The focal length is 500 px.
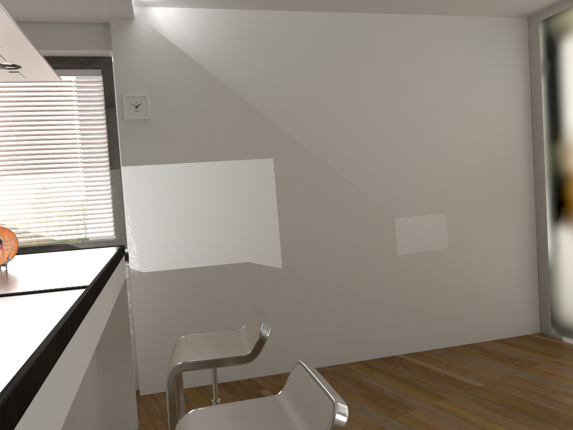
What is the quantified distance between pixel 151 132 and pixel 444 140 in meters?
2.34

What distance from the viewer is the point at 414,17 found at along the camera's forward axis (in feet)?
13.2

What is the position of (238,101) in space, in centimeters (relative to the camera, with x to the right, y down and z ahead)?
(-35, -84, 368)

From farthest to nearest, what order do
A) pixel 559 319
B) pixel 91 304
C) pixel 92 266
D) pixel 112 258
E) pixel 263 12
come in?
pixel 559 319 → pixel 263 12 → pixel 112 258 → pixel 92 266 → pixel 91 304

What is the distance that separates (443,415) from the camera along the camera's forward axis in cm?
296

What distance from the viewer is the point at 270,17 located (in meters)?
3.72

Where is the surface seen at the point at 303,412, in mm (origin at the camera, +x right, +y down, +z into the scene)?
(48, 556, 1394)

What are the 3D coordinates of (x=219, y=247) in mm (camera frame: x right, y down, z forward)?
(-495, 238, 3674)

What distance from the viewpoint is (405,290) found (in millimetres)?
4062

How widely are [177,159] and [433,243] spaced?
2.17 meters

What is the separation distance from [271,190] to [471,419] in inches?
79.5

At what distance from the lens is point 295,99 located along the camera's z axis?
3.79m

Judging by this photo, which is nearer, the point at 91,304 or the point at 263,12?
the point at 91,304

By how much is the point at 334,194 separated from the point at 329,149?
13.7 inches

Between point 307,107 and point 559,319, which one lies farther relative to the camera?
point 559,319

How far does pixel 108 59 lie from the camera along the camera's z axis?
3.70 metres

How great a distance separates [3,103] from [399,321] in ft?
40.7

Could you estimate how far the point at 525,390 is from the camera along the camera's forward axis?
3237 mm

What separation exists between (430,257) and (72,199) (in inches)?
113

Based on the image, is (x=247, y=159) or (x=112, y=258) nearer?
(x=112, y=258)

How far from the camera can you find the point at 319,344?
153 inches

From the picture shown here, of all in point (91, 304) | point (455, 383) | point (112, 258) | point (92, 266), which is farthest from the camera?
point (455, 383)

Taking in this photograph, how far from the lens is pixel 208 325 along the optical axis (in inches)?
145
